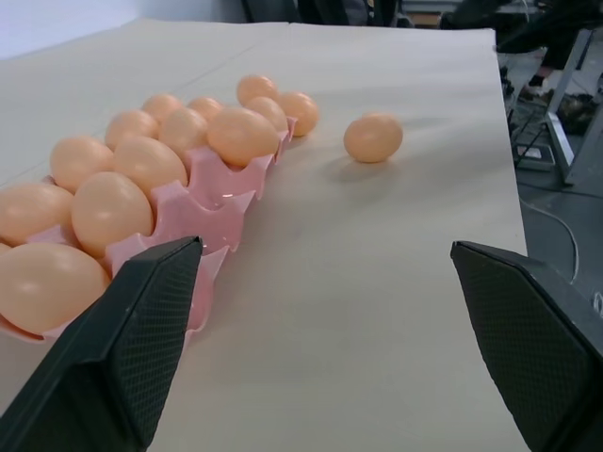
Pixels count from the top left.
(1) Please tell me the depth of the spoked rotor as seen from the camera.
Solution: not found
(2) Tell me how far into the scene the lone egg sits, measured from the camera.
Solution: around 10.2 inches
